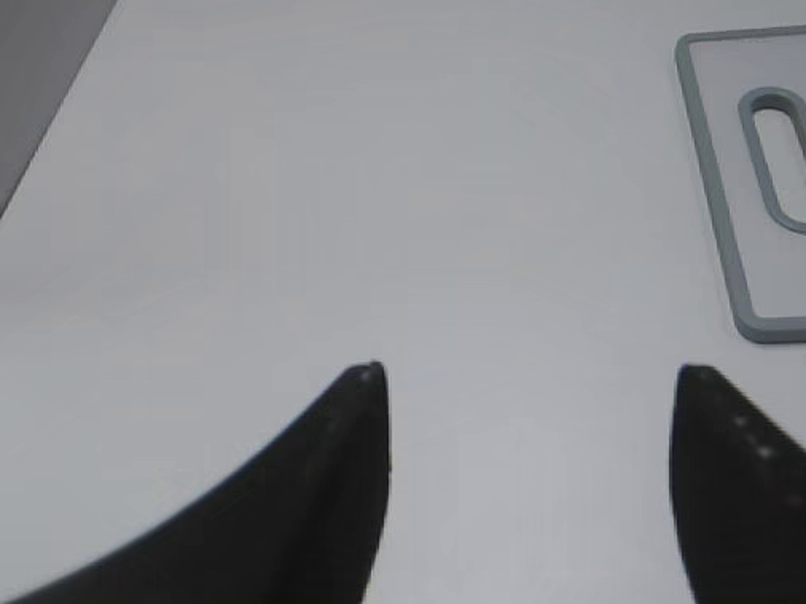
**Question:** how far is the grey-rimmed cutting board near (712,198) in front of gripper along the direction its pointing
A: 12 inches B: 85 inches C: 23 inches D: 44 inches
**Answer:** A

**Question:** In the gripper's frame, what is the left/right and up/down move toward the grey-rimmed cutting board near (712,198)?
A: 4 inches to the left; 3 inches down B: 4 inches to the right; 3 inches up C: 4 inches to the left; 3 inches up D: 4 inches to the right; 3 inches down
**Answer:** D

